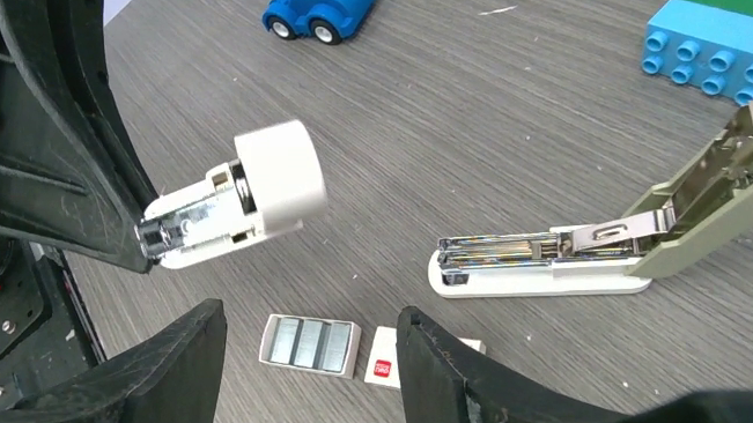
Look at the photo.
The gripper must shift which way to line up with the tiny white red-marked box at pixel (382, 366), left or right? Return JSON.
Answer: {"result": "right"}
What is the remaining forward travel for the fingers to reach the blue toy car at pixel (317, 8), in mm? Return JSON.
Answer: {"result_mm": 308}
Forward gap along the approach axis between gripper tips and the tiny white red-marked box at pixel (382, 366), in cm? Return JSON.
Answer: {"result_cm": 3.8}
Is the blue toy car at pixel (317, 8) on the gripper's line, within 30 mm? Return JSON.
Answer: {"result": false}
